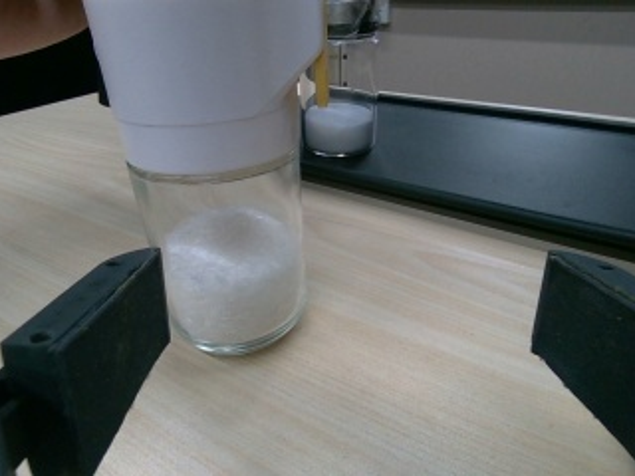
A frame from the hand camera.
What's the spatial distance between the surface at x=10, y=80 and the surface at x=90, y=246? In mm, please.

Just about 901 millimeters.

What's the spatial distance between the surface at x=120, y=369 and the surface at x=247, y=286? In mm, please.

Just about 79 millimeters.

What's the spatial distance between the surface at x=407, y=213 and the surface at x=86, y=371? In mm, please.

Just about 232 millimeters.

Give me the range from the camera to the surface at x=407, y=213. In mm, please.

274 millimeters from the camera.

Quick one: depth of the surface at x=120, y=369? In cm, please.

That's 7.5 centimeters.

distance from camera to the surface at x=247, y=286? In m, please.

0.153 meters or so.

